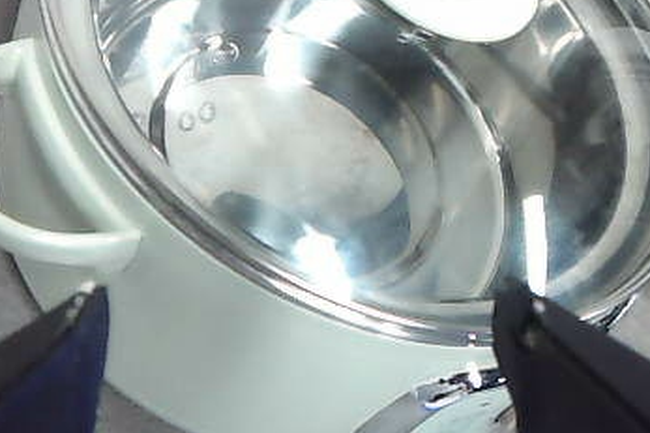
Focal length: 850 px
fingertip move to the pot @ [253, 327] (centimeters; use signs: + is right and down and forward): [-1, 6, 9]
